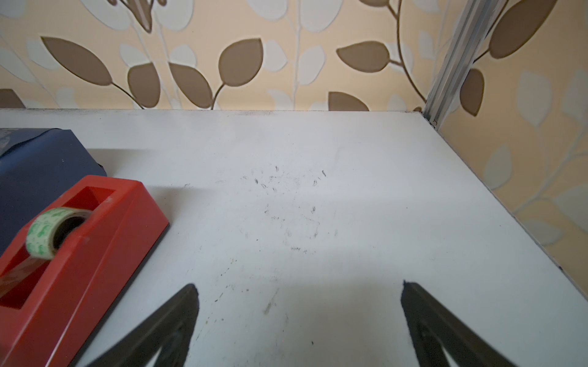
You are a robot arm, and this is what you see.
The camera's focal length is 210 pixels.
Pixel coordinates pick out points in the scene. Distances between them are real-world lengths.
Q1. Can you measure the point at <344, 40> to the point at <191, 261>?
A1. 0.432m

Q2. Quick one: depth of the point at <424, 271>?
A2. 0.205m

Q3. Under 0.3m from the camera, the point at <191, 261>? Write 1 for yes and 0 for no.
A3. 1

